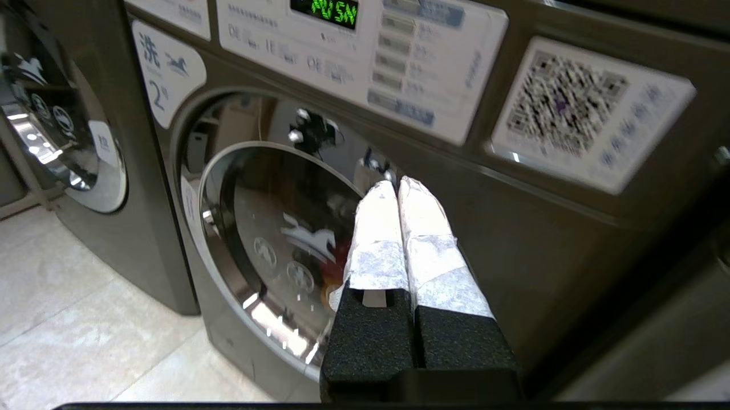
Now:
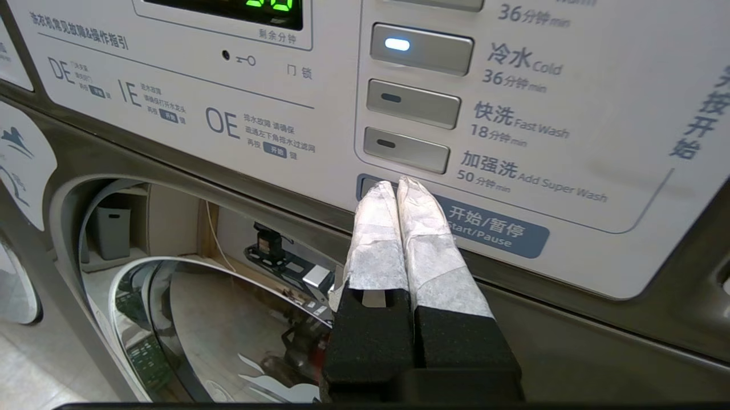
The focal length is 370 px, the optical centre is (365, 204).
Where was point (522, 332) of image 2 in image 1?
[435, 167]
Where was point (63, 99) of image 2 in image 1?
[228, 46]
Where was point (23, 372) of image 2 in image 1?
[81, 263]
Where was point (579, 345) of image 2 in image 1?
[455, 172]
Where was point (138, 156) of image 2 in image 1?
[270, 80]
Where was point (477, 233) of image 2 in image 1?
[422, 124]
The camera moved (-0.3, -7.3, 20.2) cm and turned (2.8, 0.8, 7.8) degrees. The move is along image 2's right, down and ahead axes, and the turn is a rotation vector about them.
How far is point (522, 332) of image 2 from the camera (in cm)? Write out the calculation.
In image 1: (435, 167)
Lens distortion: small
With the camera's turn undone = (435, 167) rotated by (-2.8, -0.8, -7.8) degrees = (425, 176)
Shift in y = 176 - 332 = -156 px
Pixels from centre = 176 - 204 = -28 px
Depth = (focal length · move down - pixels from centre · move ahead) / shift = (370 · (-7.3) - (-28) · 20.2) / (-156) = (-2701 - (-565.6)) / (-156) = -2135.4 / (-156) = 13.7 cm
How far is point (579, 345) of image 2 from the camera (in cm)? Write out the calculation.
In image 1: (455, 172)
Lens distortion: small
With the camera's turn undone = (455, 172) rotated by (-2.8, -0.8, -7.8) degrees = (445, 179)
Shift in y = 179 - 345 = -166 px
Pixels from centre = 179 - 204 = -25 px
Depth = (focal length · move down - pixels from centre · move ahead) / shift = (370 · (-7.3) - (-25) · 20.2) / (-166) = (-2701 - (-505)) / (-166) = -2196 / (-166) = 13.2 cm
